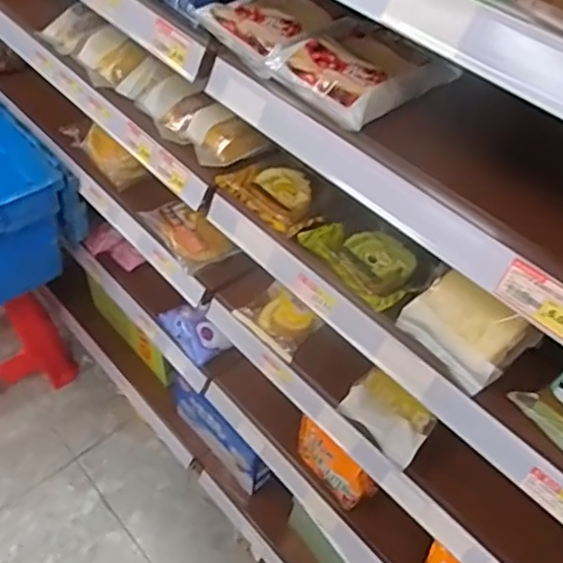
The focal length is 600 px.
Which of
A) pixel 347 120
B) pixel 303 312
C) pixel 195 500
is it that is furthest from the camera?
pixel 195 500

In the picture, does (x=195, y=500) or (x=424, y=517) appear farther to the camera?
(x=195, y=500)

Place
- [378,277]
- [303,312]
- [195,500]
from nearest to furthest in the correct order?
[378,277], [303,312], [195,500]

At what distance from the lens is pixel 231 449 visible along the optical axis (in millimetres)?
1319

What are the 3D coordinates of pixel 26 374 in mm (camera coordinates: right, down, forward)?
(-731, 266, 1721)

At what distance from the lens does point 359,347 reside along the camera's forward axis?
2.394 ft

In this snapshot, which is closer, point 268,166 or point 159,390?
point 268,166

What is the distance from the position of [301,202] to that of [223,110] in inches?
7.16

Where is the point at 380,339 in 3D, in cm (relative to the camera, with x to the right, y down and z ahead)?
(11.7, 6.8, 71.4)

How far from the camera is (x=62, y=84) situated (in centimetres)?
103.1

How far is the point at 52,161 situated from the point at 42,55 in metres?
0.209

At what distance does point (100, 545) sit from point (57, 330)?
24.15 inches

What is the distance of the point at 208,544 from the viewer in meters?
1.491

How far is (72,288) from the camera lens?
1742 millimetres

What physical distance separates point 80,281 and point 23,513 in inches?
24.85

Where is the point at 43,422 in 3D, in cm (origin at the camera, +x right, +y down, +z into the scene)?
(-66.0, 39.2, 166.8)

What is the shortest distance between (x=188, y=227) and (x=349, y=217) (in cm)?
37.5

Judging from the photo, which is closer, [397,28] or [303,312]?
[397,28]

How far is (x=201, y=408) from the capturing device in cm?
136.1

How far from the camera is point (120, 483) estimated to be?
5.202 ft

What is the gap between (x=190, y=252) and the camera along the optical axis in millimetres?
1037

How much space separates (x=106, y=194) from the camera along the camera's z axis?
1166 millimetres

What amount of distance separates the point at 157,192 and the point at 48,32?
324mm
